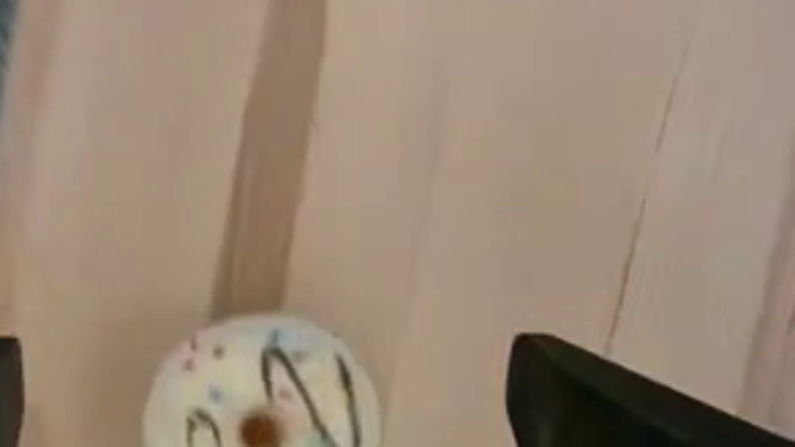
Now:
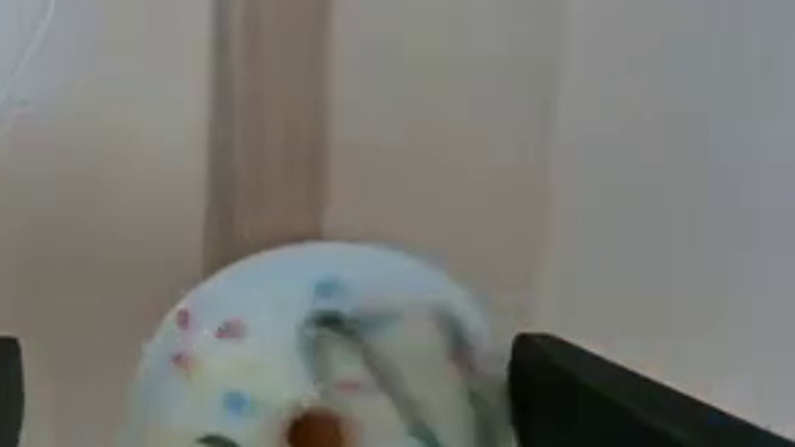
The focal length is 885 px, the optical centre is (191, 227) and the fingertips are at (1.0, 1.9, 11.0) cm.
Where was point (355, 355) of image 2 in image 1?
[288, 375]
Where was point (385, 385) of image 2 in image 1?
[303, 396]
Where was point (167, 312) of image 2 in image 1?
[184, 337]
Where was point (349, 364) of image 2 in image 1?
[284, 380]
